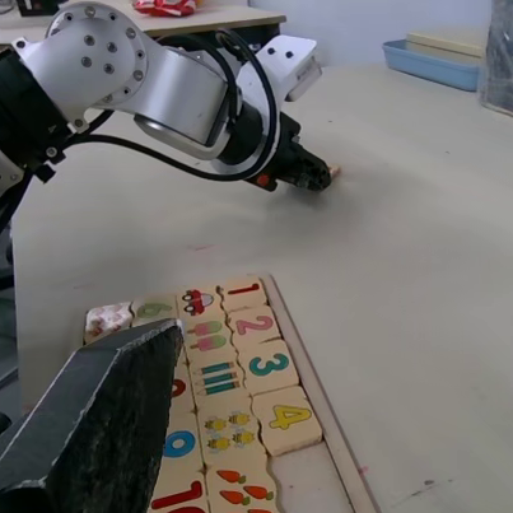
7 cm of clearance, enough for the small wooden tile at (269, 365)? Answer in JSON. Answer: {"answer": true}
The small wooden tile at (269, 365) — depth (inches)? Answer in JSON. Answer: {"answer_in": 10.5}
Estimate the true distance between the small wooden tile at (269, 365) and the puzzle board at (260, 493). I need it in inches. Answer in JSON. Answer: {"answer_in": 2.9}
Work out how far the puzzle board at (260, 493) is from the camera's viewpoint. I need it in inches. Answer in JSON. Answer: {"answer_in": 8.2}
